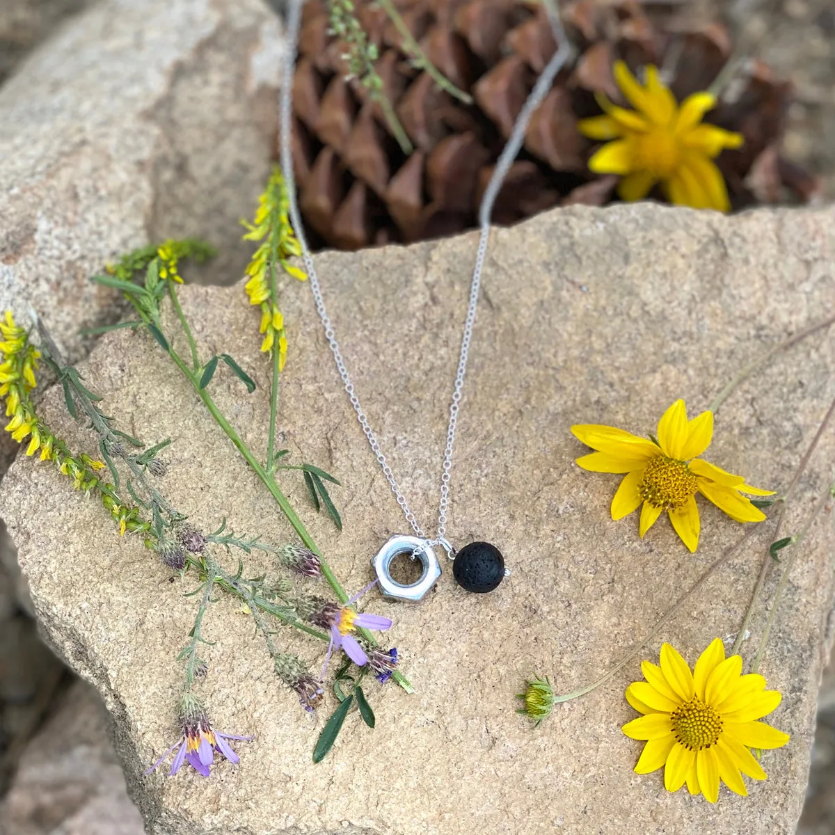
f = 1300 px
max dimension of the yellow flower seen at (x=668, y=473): 39 mm.
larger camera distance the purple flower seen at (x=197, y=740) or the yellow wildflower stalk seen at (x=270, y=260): The yellow wildflower stalk.
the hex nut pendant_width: 12 mm.
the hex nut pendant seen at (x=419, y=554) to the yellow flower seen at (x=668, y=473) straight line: 48 mm.
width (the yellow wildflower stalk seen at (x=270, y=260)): 11 mm.
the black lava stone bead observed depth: 233 mm.
